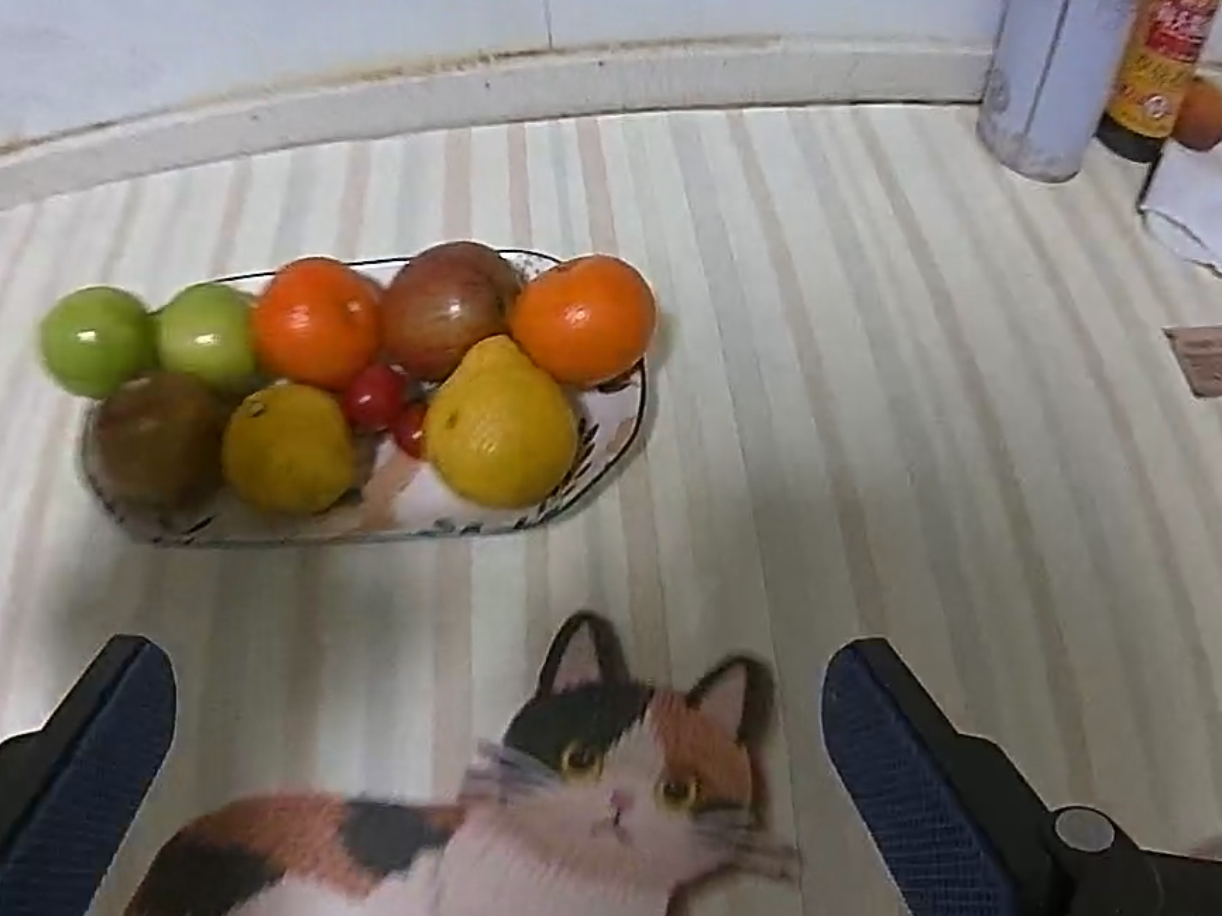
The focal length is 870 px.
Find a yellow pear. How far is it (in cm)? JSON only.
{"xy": [501, 422], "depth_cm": 34.0}
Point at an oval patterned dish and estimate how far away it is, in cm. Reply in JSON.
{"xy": [615, 442], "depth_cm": 37.2}
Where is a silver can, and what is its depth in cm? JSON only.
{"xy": [1066, 6], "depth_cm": 37.3}
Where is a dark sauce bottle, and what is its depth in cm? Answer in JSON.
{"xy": [1177, 10], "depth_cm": 37.4}
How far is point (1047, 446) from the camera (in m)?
0.369
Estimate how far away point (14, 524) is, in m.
0.413
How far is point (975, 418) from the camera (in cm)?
38.4
